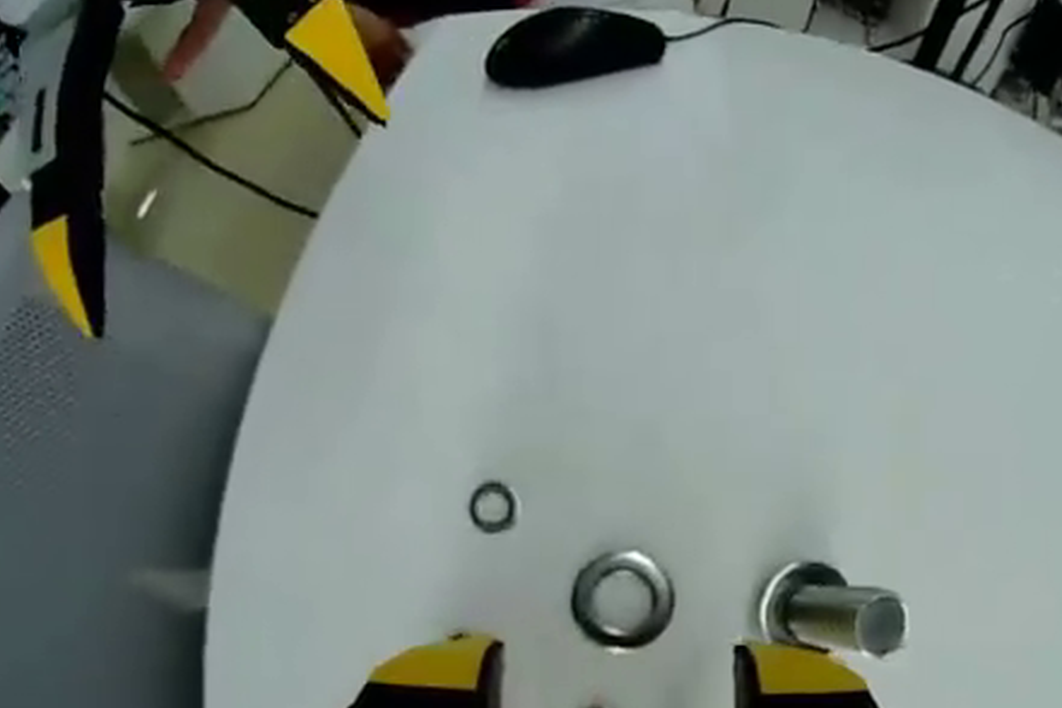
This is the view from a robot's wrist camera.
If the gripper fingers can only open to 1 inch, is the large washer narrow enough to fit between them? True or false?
false
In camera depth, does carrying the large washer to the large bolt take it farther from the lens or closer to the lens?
closer
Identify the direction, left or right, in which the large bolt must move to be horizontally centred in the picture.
left
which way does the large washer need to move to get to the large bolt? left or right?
right
